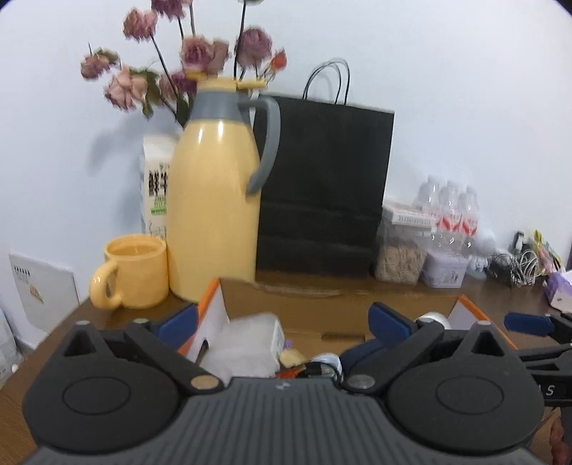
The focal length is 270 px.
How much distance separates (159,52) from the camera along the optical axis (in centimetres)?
46.9

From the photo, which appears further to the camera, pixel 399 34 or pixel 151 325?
pixel 399 34

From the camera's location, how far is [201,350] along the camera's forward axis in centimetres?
20.9

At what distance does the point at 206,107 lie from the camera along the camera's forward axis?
313mm

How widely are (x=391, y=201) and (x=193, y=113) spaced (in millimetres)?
444

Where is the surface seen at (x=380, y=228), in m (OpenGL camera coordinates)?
(0.187, 0.021, -0.496)

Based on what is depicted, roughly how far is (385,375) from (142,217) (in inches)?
18.72

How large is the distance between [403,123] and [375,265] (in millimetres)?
331

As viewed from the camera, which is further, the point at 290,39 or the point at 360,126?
the point at 290,39

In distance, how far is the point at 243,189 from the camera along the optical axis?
336mm

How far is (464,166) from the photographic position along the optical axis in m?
0.56

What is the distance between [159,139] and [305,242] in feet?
1.06

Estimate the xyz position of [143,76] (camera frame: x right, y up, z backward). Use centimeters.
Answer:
(-22.7, 26.3, -32.8)

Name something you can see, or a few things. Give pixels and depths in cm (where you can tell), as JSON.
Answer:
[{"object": "clear plastic container", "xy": [247, 340]}, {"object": "yellow thermos jug", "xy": [214, 215], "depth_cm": 33.2}, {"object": "yellow mug", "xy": [132, 271], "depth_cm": 30.6}, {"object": "milk carton", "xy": [155, 190], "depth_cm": 39.8}]

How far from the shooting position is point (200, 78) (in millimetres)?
322

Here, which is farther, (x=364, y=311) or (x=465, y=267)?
(x=465, y=267)

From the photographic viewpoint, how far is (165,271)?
35.2 centimetres

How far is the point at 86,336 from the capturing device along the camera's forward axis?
0.231 ft
